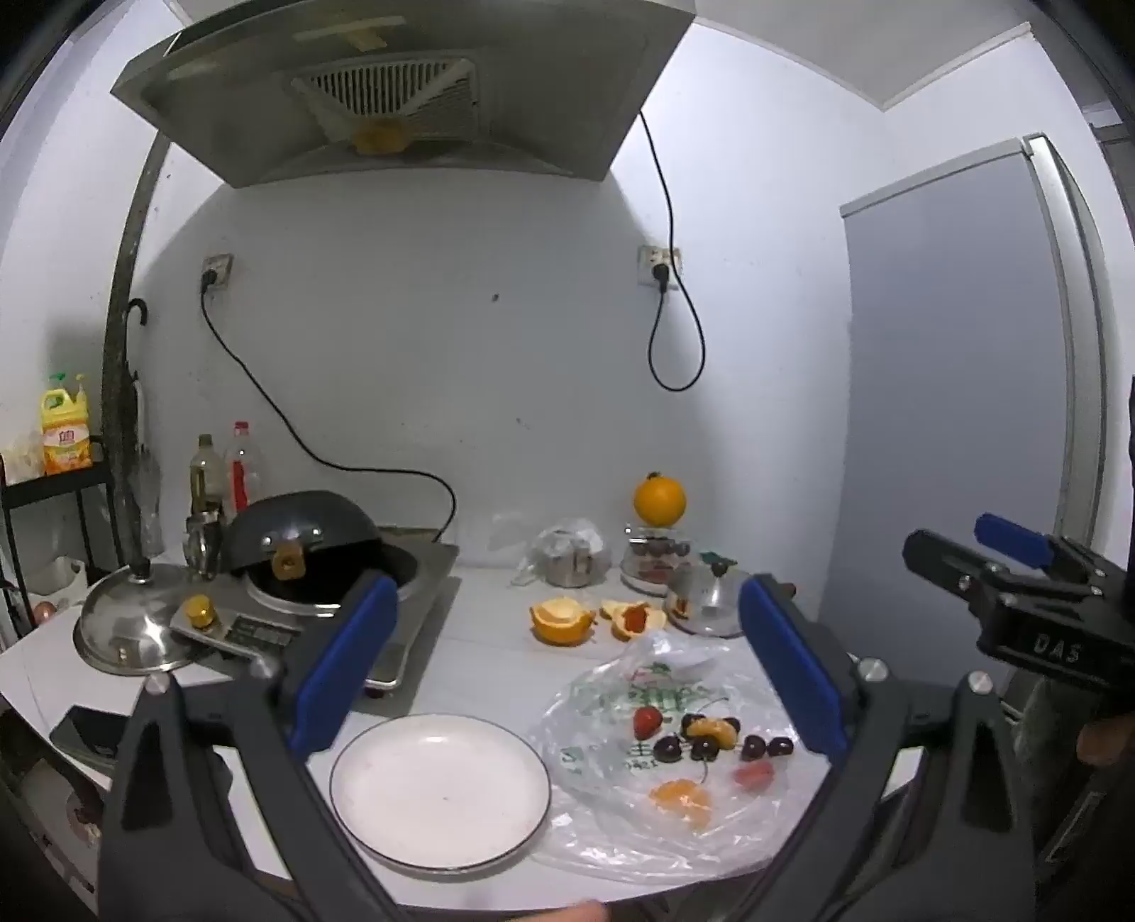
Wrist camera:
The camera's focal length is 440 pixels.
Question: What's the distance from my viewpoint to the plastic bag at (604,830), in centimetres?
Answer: approximately 25.6 centimetres

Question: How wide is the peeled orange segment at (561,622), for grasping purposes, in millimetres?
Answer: approximately 83 millimetres

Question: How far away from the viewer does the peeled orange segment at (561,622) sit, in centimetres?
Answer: approximately 56.4 centimetres

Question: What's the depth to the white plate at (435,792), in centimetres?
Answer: approximately 27.9 centimetres

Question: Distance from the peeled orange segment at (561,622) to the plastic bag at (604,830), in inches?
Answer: approximately 12.6 inches

